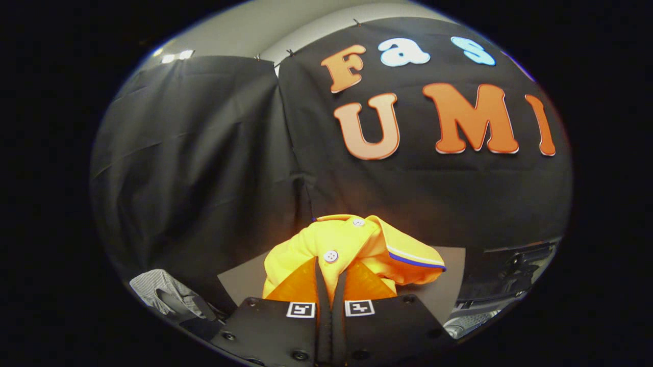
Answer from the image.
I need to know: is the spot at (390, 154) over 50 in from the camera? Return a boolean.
false

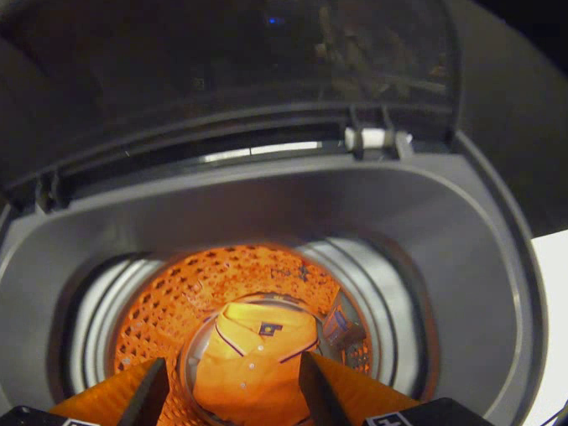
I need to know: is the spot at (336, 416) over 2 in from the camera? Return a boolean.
true

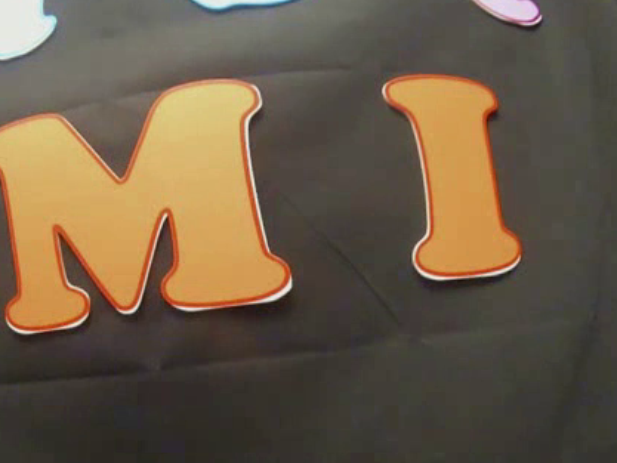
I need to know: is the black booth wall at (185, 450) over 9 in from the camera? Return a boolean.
true

